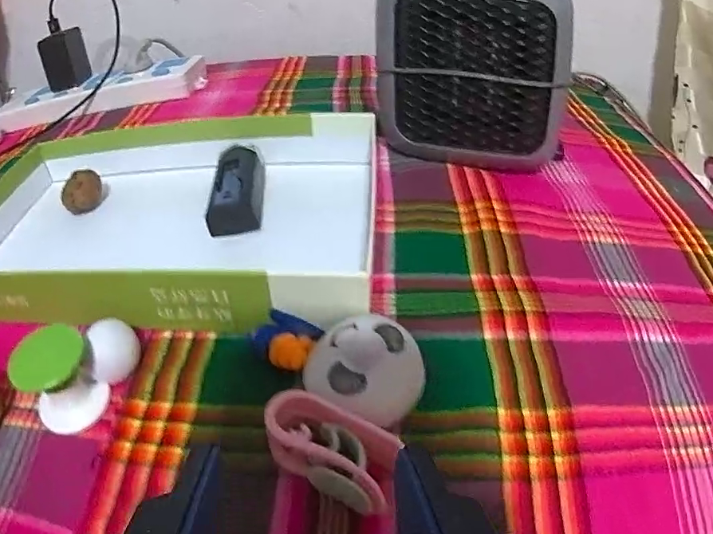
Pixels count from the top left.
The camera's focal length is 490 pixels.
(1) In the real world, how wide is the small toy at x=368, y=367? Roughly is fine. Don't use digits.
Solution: Four centimetres
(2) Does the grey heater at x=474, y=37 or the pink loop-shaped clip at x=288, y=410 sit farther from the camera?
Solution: The grey heater
